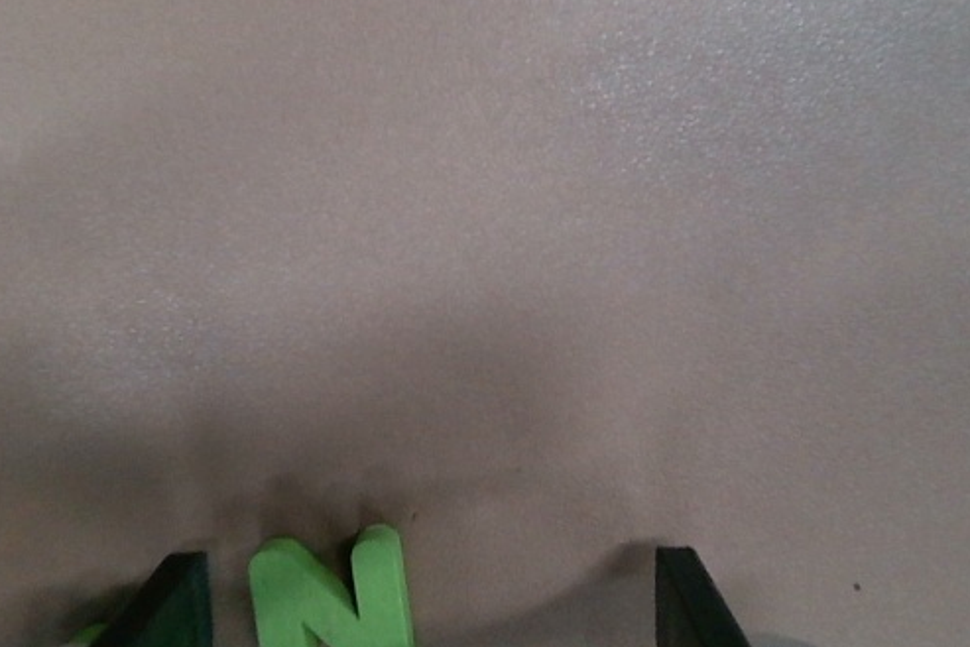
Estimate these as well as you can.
1. What's the straight-line gap from fingertip to the small green letter at <305, 606>, in cm? Return JSON.
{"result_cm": 2.9}
